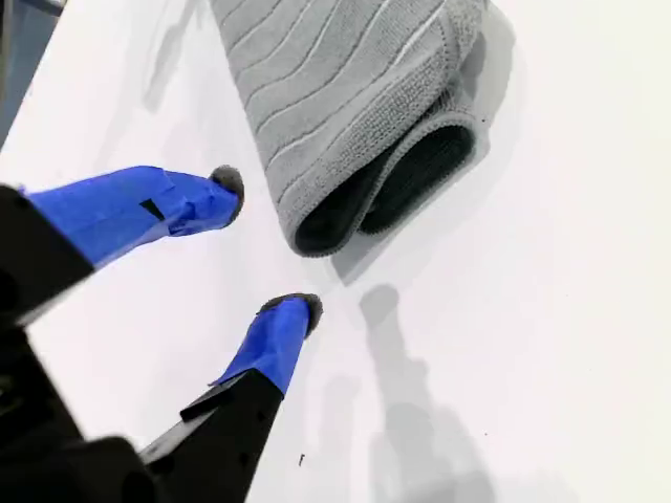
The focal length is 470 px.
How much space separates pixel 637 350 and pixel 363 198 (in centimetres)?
9.0

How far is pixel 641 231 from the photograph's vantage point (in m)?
0.13

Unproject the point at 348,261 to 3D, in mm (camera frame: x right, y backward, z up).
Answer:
(4, -200, -5)

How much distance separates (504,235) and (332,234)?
0.06 m

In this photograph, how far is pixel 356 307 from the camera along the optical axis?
19.5 centimetres

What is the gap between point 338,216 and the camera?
0.538 feet

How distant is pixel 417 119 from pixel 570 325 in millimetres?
77

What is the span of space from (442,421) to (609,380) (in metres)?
0.06

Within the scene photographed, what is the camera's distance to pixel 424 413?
0.17m

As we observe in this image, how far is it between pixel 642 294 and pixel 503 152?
0.06m

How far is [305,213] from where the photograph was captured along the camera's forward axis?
0.15 metres

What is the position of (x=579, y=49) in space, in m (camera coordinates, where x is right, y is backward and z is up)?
(0.075, -0.148, 0.063)

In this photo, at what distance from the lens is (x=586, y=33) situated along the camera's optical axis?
0.15 metres

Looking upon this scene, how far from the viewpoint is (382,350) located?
0.18m

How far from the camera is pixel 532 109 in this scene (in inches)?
6.21

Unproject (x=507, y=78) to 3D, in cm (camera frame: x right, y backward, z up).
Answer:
(5.8, -16.4, 6.0)

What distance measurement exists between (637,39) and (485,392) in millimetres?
116

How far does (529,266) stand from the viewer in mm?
153
